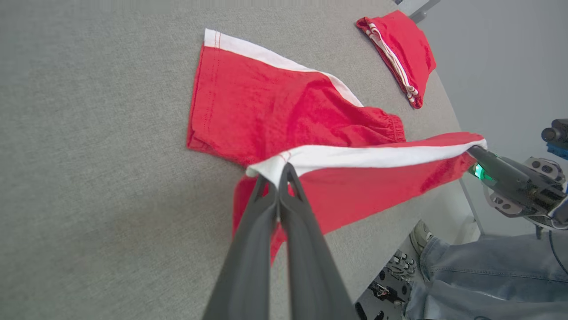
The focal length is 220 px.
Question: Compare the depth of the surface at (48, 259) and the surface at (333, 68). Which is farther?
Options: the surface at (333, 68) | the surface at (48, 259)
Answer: the surface at (333, 68)

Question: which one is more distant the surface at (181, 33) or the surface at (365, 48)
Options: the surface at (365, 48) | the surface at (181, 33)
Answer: the surface at (365, 48)

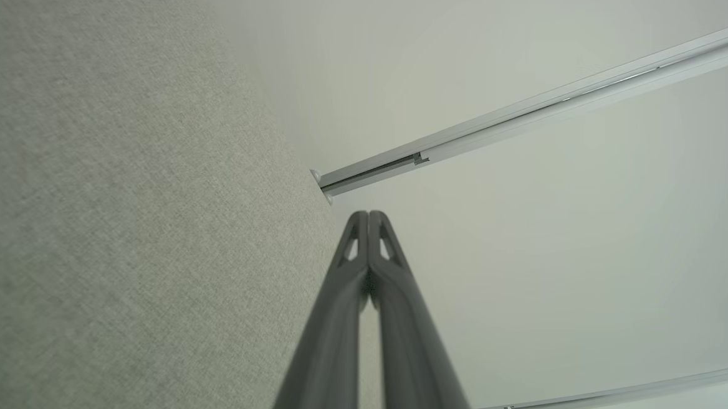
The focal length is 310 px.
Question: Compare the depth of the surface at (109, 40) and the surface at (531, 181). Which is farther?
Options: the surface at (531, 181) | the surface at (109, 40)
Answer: the surface at (531, 181)

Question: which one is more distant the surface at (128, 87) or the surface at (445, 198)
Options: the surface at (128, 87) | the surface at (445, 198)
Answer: the surface at (445, 198)

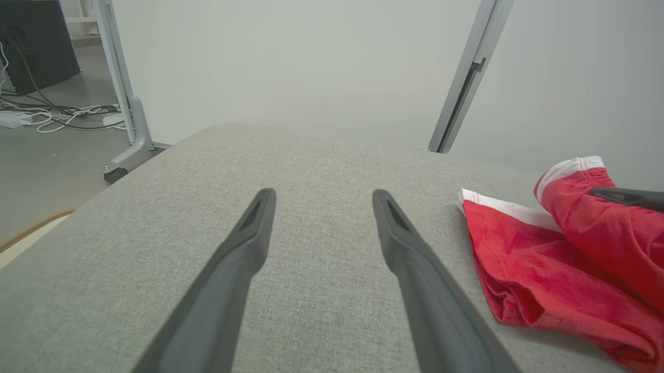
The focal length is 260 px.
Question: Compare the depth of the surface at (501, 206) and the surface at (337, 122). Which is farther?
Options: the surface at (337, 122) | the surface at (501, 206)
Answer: the surface at (337, 122)

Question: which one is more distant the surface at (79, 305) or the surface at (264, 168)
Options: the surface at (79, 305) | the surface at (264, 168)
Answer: the surface at (264, 168)

